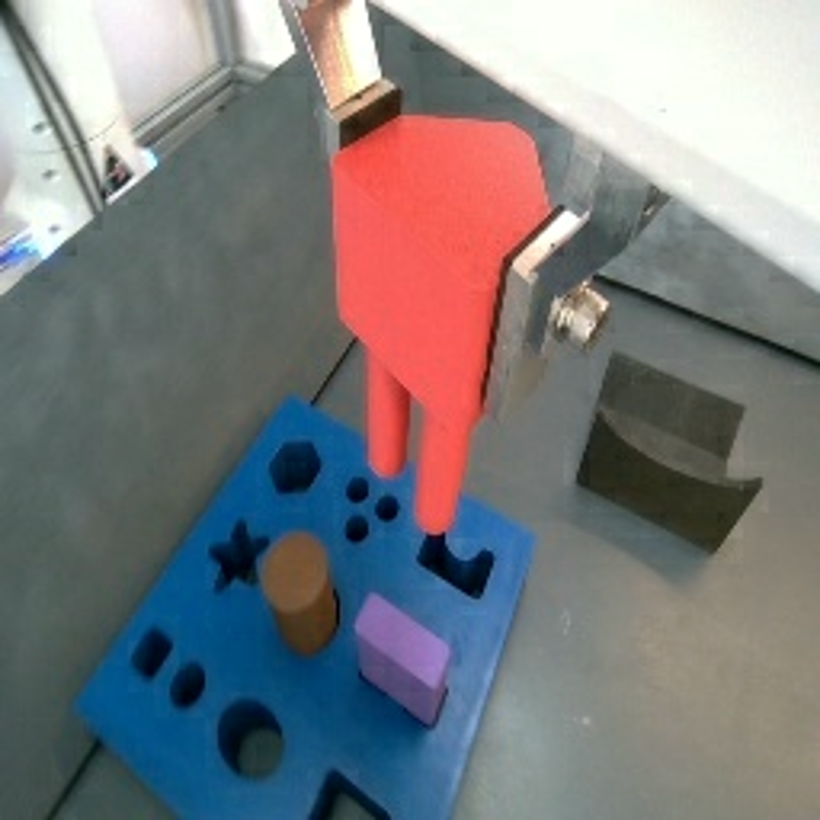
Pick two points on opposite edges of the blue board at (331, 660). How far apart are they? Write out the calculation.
Physical size ≈ 22.9 cm
Edges: (168, 567), (472, 740)
Size in pixels = sqrt((472 - 168)^2 + (740 - 567)^2) = 350 px
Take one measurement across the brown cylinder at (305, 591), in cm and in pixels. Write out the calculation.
Physical size ≈ 3.7 cm
Edges: (268, 600), (331, 586)
Size in pixels = sqrt((331 - 268)^2 + (600 - 586)^2) = 65 px
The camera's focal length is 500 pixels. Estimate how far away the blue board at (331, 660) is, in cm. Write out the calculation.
Distance from the camera = focal length * physical size / size in pixels = 500 * 22.9 / 350 = 32.7 cm
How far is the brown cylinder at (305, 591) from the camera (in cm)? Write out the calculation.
Distance from the camera = focal length * physical size / size in pixels = 500 * 3.7 / 65 = 28.5 cm
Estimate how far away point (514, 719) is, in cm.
35.5
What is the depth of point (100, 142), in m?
0.489
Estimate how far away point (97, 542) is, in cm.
36.0
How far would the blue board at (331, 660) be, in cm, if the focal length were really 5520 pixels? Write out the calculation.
Distance from the camera = focal length * physical size / size in pixels = 5520 * 22.9 / 350 = 361.2 cm
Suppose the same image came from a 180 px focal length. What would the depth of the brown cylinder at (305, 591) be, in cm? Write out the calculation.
Distance from the camera = focal length * physical size / size in pixels = 180 * 3.7 / 65 = 10.2 cm
